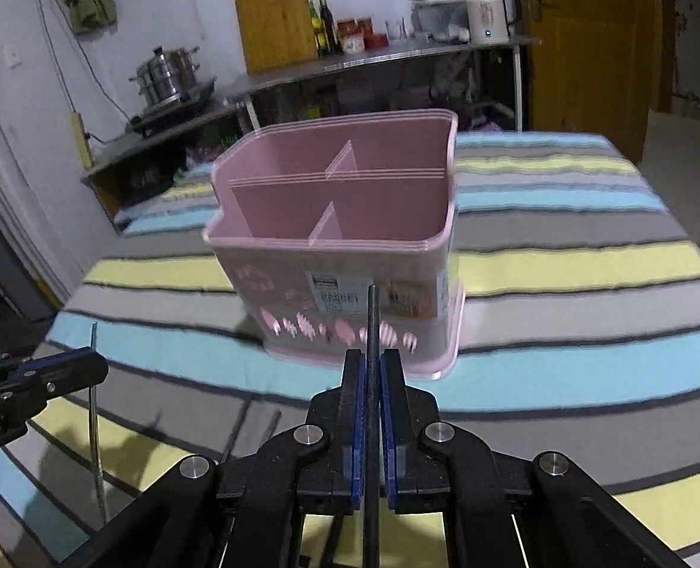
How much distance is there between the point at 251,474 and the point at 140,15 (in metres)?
1.88

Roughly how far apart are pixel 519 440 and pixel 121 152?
4.843ft

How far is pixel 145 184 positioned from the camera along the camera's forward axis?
1.33 m

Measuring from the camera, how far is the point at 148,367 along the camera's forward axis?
291 millimetres

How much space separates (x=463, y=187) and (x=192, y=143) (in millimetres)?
1224

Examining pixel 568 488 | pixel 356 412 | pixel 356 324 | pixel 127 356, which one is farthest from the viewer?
pixel 127 356

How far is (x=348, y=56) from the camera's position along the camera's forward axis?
1216 millimetres

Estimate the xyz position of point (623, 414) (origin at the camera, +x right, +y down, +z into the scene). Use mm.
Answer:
(165, 83, 168)

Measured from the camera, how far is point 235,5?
3.918 feet

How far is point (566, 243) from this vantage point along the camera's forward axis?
0.28 m

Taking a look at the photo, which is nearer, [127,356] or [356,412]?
[356,412]

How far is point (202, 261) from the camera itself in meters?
0.39

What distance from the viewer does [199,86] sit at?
1.17 m

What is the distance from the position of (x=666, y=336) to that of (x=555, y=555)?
235 mm

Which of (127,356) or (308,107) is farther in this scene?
(308,107)

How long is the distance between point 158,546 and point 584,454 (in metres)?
0.21

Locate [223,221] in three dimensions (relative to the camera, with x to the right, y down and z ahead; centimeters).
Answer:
(-8.3, -4.0, 22.7)

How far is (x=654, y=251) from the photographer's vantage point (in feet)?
0.79

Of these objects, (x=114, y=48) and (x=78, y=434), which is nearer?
(x=78, y=434)

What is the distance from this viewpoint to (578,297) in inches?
9.44

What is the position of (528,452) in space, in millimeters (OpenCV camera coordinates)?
(101, 98, 176)

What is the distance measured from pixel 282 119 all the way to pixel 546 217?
1.38 metres

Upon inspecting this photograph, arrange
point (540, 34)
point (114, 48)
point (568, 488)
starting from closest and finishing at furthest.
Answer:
point (568, 488) < point (540, 34) < point (114, 48)
